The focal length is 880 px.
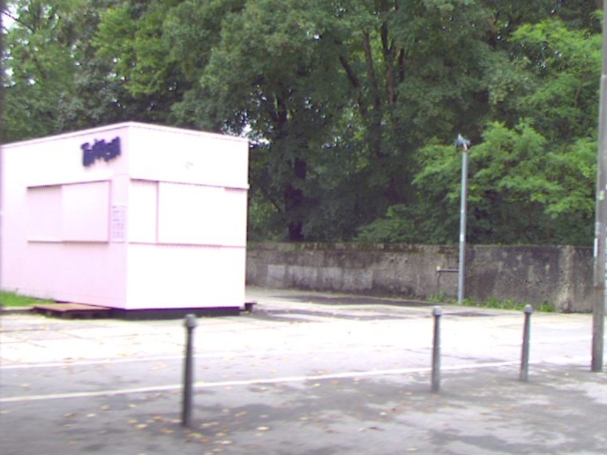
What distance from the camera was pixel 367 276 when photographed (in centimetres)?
2476

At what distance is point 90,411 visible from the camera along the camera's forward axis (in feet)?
22.9

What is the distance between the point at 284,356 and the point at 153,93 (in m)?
27.2

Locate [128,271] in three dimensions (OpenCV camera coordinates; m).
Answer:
(-2.84, 0.69, 14.13)

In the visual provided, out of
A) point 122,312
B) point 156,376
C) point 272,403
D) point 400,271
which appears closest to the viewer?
point 272,403

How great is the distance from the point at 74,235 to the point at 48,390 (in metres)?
7.91

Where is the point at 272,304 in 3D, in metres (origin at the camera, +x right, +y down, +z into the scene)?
(-0.68, 1.61, 18.82)

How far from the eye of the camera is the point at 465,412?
7786mm

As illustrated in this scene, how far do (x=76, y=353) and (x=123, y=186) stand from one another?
4.69m

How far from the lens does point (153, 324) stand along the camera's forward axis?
1331 centimetres

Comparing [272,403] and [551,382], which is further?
[551,382]

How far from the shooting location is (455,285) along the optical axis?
22.5m

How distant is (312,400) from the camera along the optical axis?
7992 millimetres

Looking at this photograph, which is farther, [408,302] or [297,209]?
[297,209]

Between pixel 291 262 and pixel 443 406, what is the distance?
19.4 metres

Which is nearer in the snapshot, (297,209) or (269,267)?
(269,267)

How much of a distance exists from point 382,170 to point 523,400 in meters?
19.1

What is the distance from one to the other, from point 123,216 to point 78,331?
2.76 m

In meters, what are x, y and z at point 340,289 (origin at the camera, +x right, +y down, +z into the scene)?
(1.07, 1.76, 25.54)

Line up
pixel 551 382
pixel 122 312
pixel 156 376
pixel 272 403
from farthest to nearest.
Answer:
pixel 122 312 > pixel 551 382 > pixel 156 376 > pixel 272 403

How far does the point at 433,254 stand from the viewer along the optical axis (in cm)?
2309

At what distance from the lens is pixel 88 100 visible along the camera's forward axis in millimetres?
32860

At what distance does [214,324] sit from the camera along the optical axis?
13.7m
